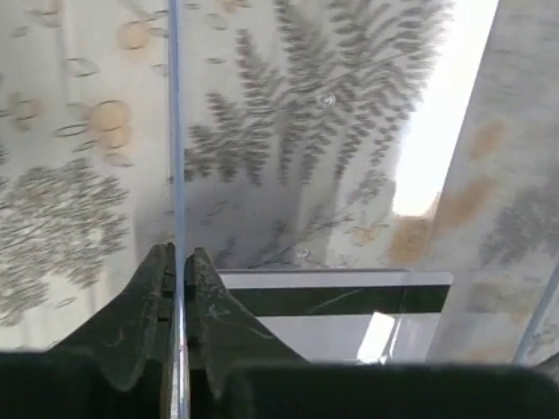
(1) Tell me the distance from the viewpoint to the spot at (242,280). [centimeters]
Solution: About 23.7 cm from the camera.
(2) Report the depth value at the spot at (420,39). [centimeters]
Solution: The spot at (420,39) sits about 23.1 cm away.
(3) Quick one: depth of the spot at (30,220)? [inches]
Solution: About 6.3 in from the camera.
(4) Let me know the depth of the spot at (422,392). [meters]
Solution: It's about 0.035 m away.
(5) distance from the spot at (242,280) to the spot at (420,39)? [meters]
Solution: 0.118 m or so.
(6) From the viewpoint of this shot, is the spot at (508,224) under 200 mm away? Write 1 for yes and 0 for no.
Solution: 0
